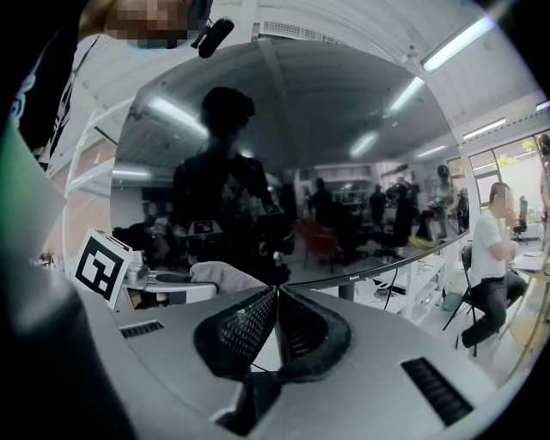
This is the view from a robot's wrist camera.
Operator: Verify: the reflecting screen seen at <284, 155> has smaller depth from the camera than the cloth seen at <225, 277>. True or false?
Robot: False.
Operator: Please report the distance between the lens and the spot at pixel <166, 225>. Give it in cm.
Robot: Roughly 21.6 cm.
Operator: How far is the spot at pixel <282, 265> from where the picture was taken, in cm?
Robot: Around 22.5 cm.
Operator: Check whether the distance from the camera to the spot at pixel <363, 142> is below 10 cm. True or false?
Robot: False.
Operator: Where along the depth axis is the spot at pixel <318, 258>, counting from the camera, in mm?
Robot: 225 mm.
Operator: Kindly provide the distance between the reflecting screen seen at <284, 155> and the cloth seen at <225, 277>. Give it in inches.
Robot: That's roughly 8.8 in.
